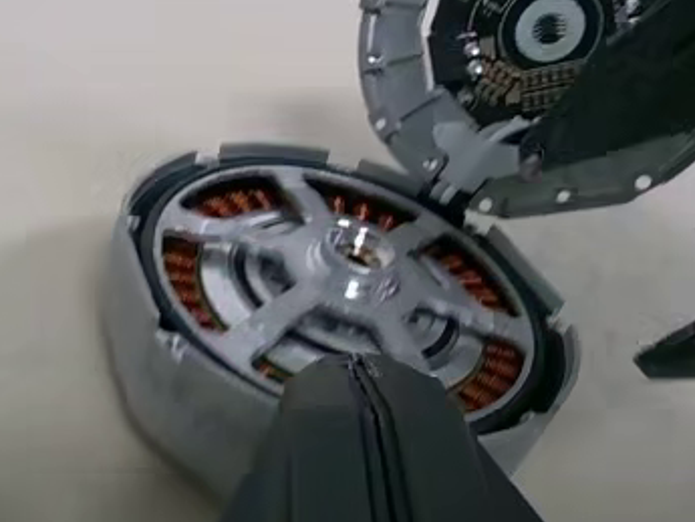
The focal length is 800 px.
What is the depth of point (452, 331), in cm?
15.2
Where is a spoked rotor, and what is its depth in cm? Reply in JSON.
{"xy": [345, 252], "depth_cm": 15.6}
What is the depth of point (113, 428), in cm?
14.3
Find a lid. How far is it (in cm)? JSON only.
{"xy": [548, 21], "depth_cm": 16.6}
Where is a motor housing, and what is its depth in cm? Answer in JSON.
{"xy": [146, 335], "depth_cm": 13.7}
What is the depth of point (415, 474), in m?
0.067
